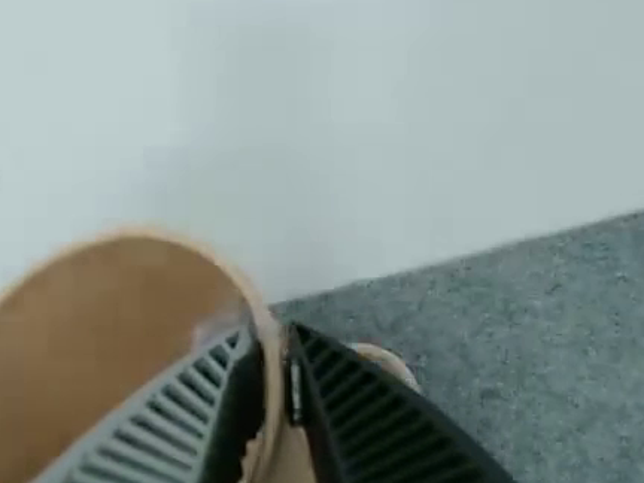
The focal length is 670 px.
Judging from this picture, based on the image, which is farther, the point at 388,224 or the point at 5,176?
the point at 388,224

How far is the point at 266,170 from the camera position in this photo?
0.36 m

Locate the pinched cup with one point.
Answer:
(64, 367)

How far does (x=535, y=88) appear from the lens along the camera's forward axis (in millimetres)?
376

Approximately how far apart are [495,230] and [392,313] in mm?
101

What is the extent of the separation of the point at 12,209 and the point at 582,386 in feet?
1.00

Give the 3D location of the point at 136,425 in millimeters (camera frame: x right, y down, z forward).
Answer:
(-26, 26, 96)

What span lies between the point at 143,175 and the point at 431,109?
0.16 m

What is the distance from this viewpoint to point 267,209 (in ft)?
1.25

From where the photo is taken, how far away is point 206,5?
29.0 centimetres

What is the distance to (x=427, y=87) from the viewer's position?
354 millimetres

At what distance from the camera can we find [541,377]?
1.199 ft

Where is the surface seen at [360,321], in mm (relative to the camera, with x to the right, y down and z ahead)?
(22, 47, 394)

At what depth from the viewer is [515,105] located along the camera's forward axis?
38.0 centimetres

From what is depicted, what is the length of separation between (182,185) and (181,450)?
272mm

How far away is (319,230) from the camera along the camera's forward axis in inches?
15.87
